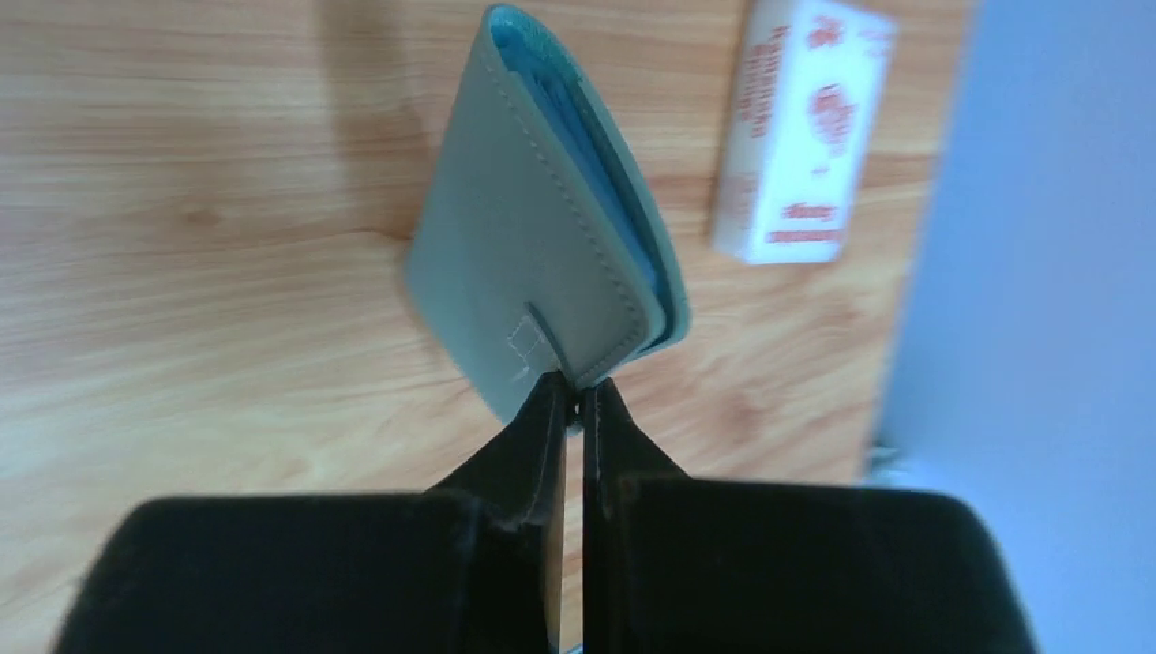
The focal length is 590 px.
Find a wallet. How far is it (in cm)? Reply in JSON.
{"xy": [543, 278], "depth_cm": 13.0}
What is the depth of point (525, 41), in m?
0.12
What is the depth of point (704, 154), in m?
0.26
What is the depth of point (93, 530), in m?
0.17
